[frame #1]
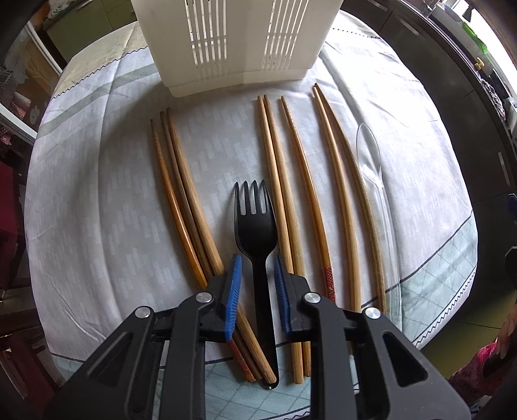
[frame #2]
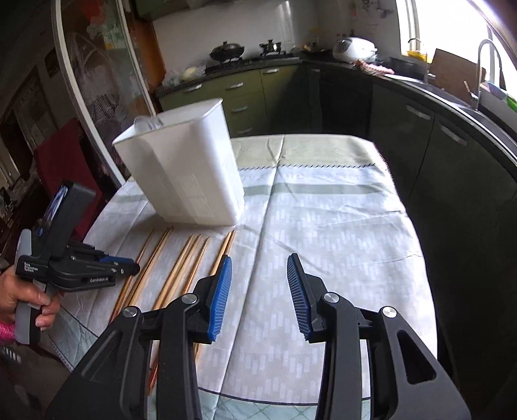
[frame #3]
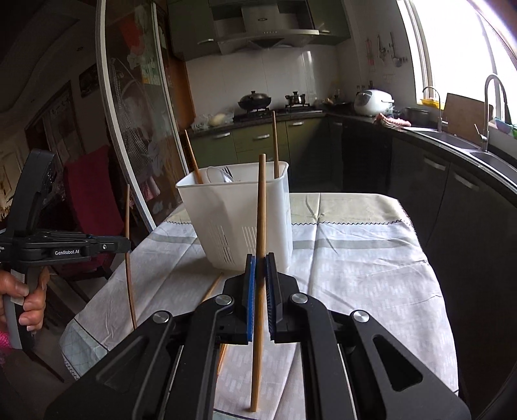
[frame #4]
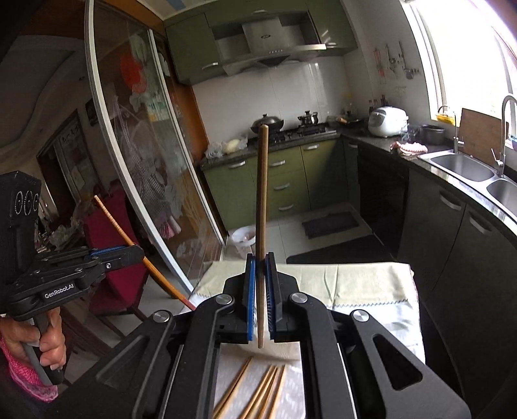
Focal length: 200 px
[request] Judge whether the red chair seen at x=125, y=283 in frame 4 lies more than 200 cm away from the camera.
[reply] Nope
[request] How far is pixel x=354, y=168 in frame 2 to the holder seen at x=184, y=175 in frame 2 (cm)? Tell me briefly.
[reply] Close to 28.0 cm.
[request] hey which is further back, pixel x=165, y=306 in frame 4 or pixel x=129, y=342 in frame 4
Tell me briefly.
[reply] Looks like pixel x=165, y=306 in frame 4.
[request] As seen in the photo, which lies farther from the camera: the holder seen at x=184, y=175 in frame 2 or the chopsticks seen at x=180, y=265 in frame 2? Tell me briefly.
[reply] My answer is the chopsticks.
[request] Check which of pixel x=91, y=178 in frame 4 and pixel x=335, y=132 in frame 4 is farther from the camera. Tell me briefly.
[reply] Pixel x=91, y=178 in frame 4 is the more distant one.
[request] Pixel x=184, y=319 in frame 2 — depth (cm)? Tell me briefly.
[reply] I'd say 6.6 cm.
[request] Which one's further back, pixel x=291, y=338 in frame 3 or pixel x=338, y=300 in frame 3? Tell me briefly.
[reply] The farther one is pixel x=338, y=300 in frame 3.
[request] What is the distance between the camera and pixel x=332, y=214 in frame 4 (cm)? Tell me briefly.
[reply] Roughly 188.6 cm from the viewpoint.
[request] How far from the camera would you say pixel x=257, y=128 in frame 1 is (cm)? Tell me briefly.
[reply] Somewhere near 14.9 cm.
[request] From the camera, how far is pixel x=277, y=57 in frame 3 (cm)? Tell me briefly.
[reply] Close to 168.2 cm.
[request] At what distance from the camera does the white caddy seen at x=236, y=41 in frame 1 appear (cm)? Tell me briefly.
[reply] Around 10.2 cm.
